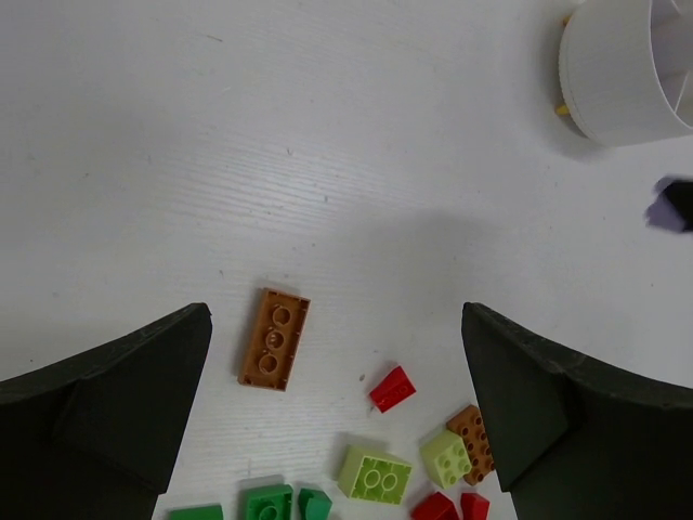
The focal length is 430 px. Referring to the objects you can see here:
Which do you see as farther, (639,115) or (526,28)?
(526,28)

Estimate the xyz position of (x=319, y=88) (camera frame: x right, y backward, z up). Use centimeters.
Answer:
(-2.1, -29.8, 12.5)

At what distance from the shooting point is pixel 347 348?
0.32 meters

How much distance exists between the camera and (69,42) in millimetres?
230

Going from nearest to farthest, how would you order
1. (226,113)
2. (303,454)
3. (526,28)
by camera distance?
(226,113), (303,454), (526,28)

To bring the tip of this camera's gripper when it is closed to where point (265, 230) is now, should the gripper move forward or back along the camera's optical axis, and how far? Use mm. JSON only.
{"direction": "forward", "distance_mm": 134}

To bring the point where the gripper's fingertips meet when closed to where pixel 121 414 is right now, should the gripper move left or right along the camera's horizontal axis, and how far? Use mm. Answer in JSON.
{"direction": "left", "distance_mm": 45}

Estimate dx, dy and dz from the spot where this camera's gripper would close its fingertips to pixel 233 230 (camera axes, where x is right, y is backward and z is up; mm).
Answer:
(-69, -124, 39)

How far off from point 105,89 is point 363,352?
238mm

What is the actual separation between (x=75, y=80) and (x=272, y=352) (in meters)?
0.20

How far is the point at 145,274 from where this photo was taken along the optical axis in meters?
0.25

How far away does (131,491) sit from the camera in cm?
9.8

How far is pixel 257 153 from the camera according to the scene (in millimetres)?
279

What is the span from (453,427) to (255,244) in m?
0.23

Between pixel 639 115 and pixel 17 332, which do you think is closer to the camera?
pixel 17 332

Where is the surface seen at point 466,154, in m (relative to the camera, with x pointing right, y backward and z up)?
(0.100, -0.361, 0.095)

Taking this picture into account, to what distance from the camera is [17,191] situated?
0.22 meters

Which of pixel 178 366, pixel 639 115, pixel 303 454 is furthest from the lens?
pixel 639 115

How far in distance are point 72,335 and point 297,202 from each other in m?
0.16

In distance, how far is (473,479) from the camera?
36.8 cm

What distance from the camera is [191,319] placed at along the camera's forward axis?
13.4 cm

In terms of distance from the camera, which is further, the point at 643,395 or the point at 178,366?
the point at 178,366

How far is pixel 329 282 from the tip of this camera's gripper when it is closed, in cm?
15.8

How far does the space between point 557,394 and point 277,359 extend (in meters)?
0.22

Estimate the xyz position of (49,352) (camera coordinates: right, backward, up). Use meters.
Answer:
(-0.165, -0.230, -0.048)

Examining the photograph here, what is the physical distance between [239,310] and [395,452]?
0.569 feet

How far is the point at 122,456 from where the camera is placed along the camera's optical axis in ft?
0.31
